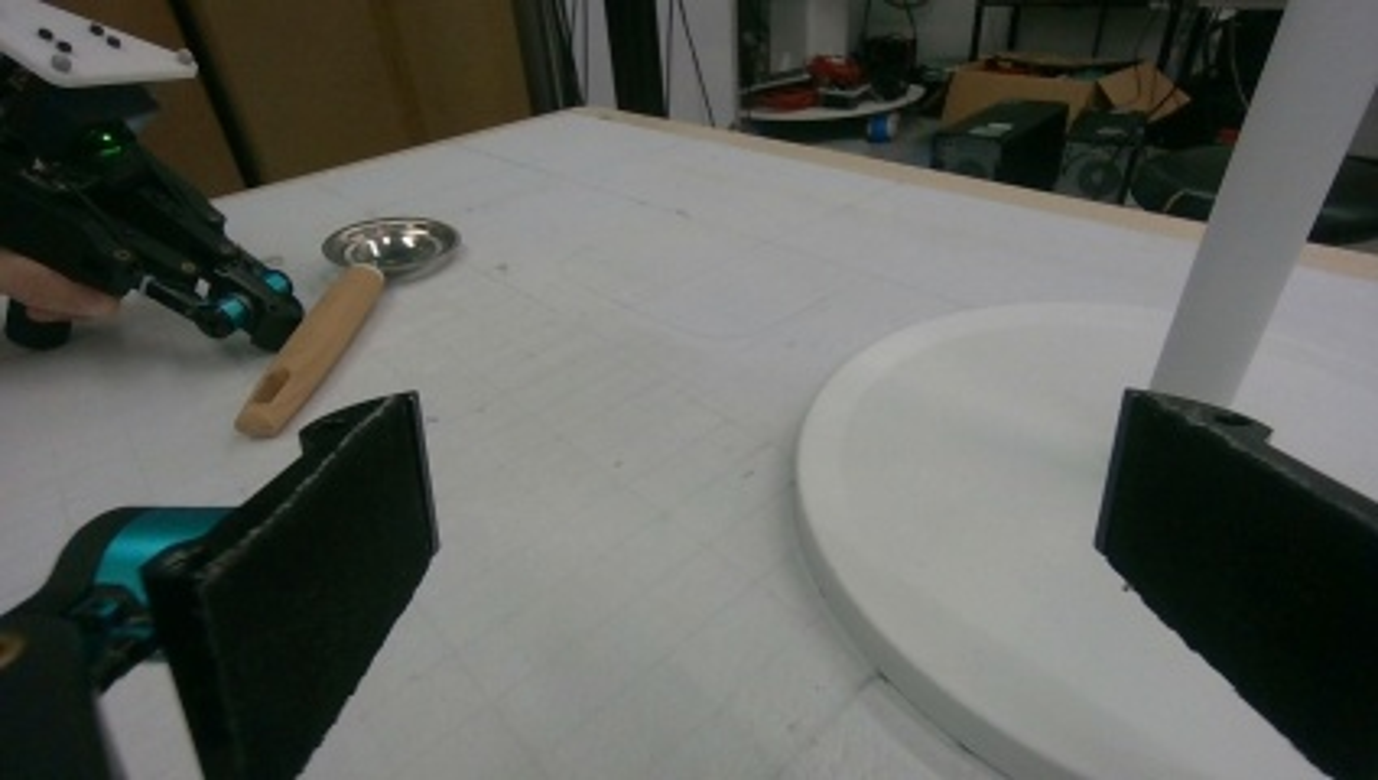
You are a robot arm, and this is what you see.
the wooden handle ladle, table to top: 1.9cm
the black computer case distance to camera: 161.2cm
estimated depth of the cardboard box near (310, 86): 147.1cm
